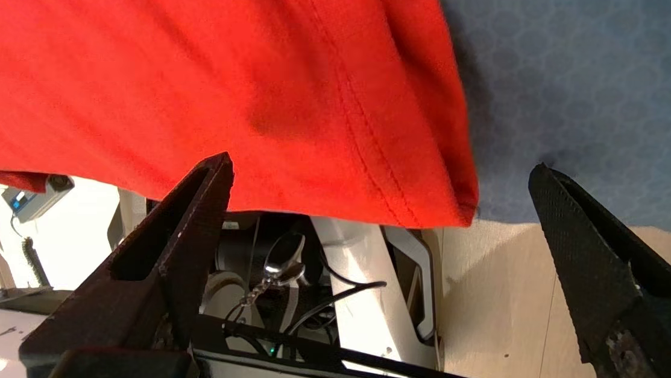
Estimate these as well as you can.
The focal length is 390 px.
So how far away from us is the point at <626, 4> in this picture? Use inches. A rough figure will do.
Approx. 3 inches.
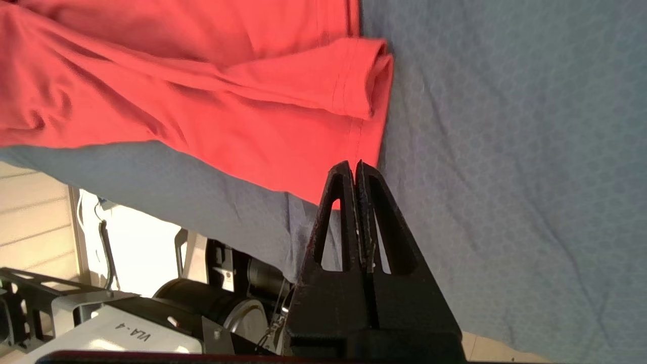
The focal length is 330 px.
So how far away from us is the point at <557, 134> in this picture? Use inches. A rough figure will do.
Approx. 7 inches.
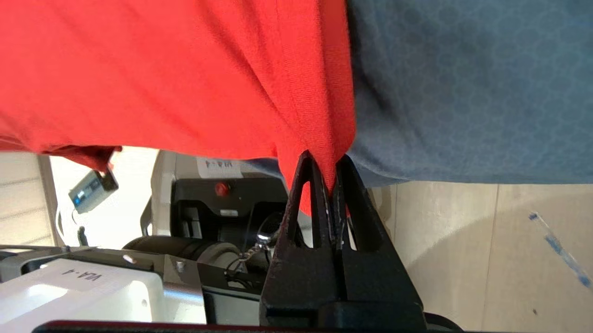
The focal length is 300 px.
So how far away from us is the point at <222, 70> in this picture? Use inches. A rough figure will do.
Approx. 6 inches.
